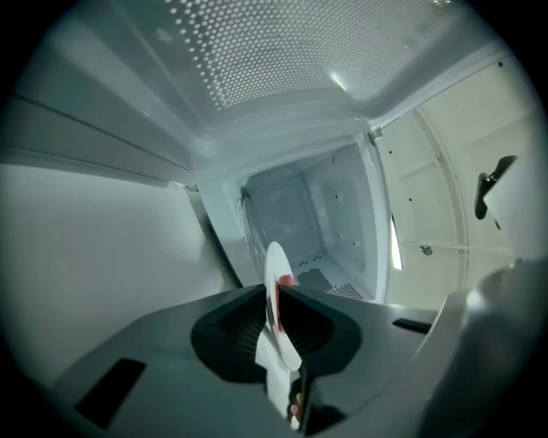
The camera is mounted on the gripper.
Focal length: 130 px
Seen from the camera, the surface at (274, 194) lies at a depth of 38.5 centimeters.
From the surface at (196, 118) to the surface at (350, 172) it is 19.6 centimeters.
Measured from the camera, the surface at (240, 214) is 16.4 centimeters away.
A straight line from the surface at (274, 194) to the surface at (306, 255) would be 23.1 centimeters long.
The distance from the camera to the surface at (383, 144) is 12.6 centimeters.
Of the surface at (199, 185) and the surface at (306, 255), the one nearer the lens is the surface at (199, 185).
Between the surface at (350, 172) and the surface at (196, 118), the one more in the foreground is the surface at (196, 118).
